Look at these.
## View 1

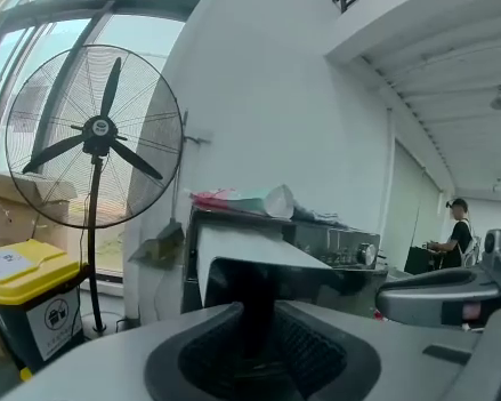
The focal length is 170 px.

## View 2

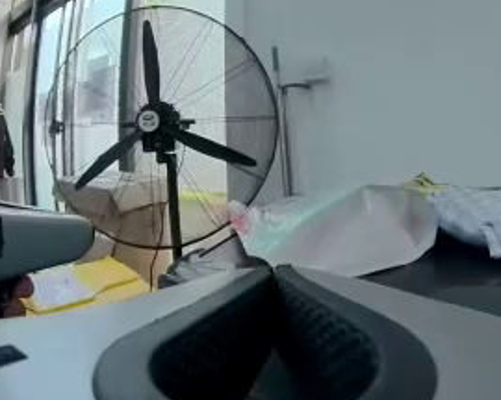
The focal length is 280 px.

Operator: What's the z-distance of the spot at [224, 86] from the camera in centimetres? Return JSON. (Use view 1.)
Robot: {"answer_cm": 99.5}
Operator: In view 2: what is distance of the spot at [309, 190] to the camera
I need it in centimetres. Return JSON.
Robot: {"answer_cm": 94.4}
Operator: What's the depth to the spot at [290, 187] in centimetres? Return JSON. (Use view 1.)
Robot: {"answer_cm": 119.0}
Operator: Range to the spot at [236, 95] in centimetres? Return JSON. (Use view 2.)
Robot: {"answer_cm": 84.3}
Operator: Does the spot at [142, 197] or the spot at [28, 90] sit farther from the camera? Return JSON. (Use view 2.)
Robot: {"answer": "spot at [28, 90]"}
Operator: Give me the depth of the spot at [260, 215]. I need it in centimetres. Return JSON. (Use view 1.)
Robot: {"answer_cm": 33.8}
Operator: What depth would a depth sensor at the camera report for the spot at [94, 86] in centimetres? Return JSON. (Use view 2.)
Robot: {"answer_cm": 177.0}
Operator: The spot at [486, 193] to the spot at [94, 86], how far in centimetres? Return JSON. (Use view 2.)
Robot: {"answer_cm": 219.7}
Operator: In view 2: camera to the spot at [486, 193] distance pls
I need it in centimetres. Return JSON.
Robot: {"answer_cm": 31.8}
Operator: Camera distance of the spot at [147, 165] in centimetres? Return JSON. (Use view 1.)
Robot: {"answer_cm": 70.9}
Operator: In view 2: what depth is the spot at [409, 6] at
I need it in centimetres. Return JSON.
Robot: {"answer_cm": 66.0}
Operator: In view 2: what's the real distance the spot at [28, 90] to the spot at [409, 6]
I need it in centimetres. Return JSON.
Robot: {"answer_cm": 313.0}
